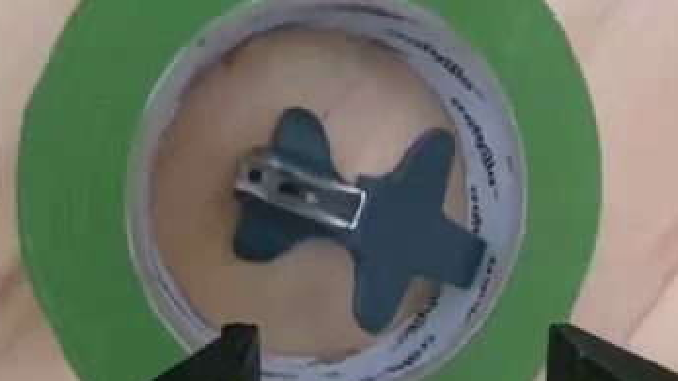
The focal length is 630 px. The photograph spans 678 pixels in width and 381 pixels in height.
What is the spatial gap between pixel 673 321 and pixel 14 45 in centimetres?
18.3

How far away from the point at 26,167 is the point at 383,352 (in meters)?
0.08

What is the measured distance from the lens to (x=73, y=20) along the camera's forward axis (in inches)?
4.52

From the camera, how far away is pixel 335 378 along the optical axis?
136 millimetres

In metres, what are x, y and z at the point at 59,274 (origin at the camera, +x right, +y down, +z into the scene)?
(-0.050, 0.015, 0.114)

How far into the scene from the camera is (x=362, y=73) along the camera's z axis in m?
0.15

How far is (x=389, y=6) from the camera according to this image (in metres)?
0.13

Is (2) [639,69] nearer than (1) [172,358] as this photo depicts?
No

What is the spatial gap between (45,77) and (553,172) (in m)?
0.10

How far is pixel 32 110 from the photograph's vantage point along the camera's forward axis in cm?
11.3

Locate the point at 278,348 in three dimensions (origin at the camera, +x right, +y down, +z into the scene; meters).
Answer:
(-0.015, 0.038, 0.150)

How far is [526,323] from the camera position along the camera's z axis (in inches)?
5.40

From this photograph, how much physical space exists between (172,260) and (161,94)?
0.04 meters

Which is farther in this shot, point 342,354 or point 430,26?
point 342,354

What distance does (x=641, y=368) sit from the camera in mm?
84

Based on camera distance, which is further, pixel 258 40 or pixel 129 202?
pixel 258 40

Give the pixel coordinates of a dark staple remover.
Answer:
(346, 225)

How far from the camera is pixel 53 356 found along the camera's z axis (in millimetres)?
138

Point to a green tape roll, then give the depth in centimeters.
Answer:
(92, 145), 11.6 centimeters
